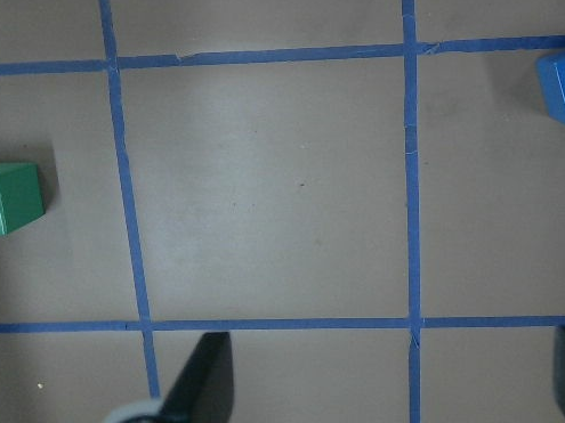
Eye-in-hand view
> The green block at column 11, row 194 should sit in the middle of the final image. Adding canvas is not allowed, only trimming: which side, right or left?
right
> Ignoring the half of the frame that the green block at column 11, row 194 is missing from, which half remains to look at, right or left?
left
